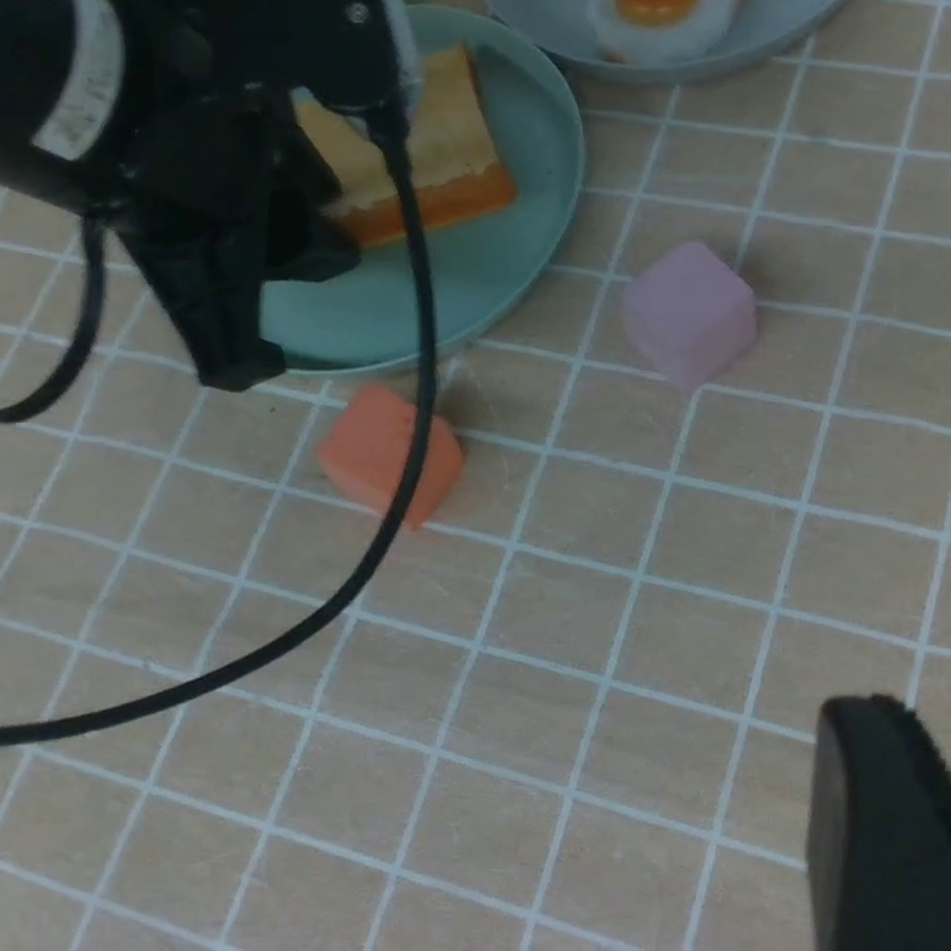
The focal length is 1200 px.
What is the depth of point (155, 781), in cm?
42.1
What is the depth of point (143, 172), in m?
0.339
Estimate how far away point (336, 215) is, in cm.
47.7
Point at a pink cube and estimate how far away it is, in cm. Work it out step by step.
Location: (687, 305)
Opposite edges: (648, 272), (733, 358)
Apparent span = sqrt((733 - 648)^2 + (358 - 272)^2) = 121 px
Physical span ≈ 4.5 cm
Depth = focal length * physical span / apparent span = 1200 * 4.5 / 121 = 44.6 cm
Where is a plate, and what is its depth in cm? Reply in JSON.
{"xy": [340, 321], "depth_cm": 48.6}
